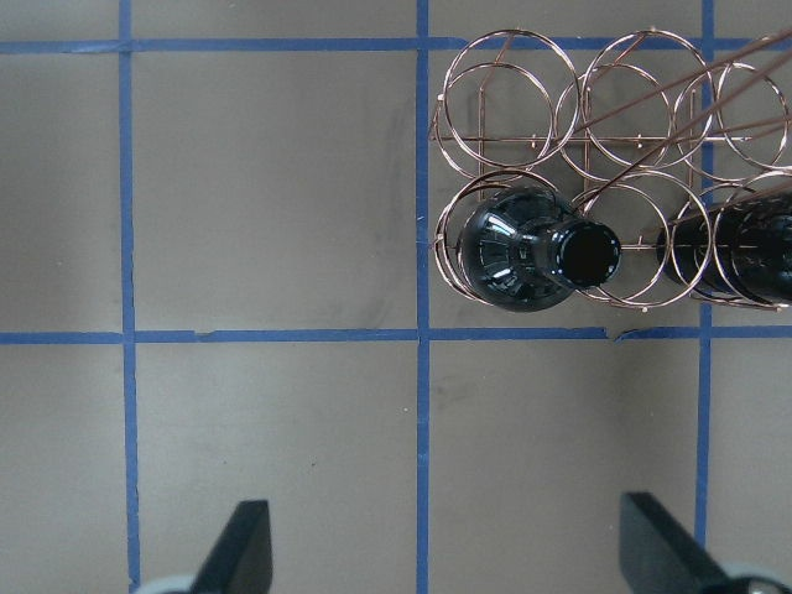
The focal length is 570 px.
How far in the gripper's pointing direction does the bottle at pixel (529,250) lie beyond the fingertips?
12.3 cm along the approach axis.

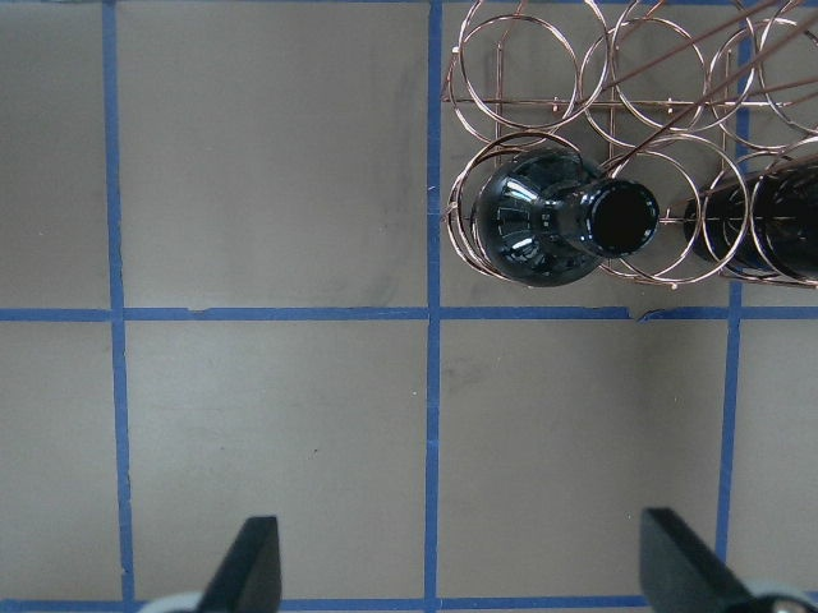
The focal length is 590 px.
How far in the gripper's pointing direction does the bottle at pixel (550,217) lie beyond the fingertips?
10.9 cm along the approach axis.

